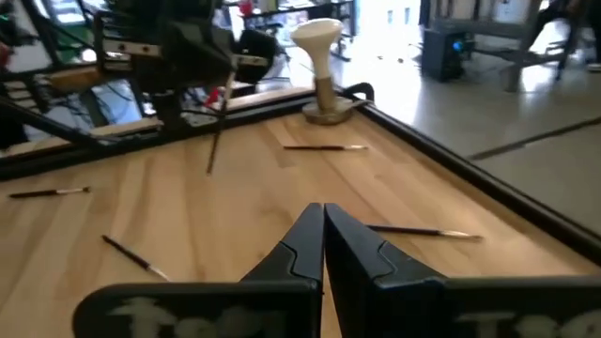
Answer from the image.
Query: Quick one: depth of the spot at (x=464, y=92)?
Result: Around 9.3 feet.
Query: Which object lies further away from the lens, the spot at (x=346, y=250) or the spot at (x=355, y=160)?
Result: The spot at (x=355, y=160).
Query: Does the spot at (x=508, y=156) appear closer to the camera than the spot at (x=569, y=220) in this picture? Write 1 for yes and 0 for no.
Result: 0
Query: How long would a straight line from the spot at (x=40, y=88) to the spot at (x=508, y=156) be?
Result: Around 8.5 feet.
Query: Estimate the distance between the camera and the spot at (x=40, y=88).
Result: Around 4.6 feet.
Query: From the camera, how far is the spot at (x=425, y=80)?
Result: Around 10.6 feet.
